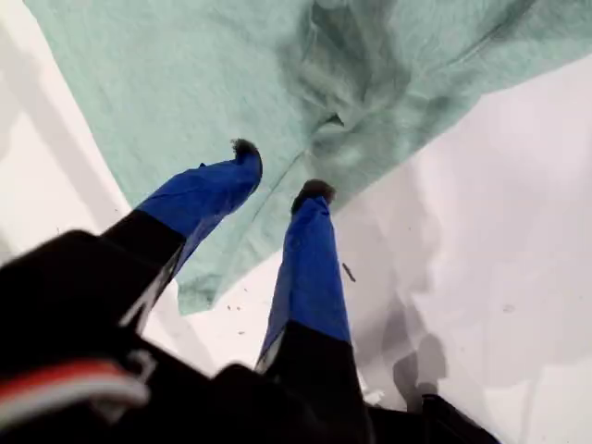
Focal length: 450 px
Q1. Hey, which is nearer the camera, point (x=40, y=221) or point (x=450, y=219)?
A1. point (x=450, y=219)

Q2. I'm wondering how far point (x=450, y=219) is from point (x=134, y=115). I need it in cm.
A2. 22

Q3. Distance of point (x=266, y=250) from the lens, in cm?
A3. 33

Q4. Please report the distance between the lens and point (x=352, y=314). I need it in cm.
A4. 33

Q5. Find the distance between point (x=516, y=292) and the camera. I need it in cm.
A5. 29

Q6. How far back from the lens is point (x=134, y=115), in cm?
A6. 31

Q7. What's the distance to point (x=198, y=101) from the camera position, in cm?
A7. 29

